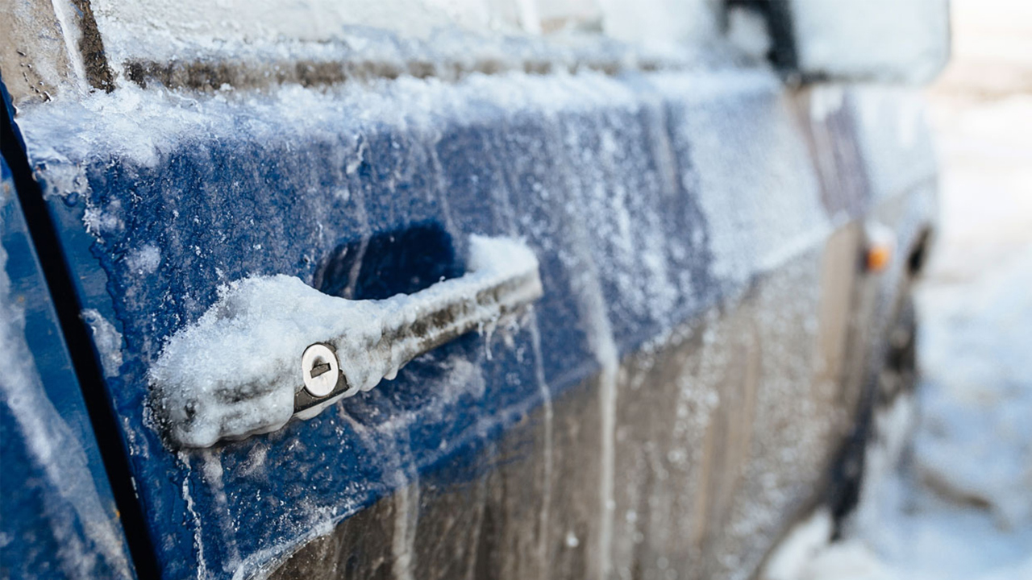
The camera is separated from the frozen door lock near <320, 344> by 38 centimeters.
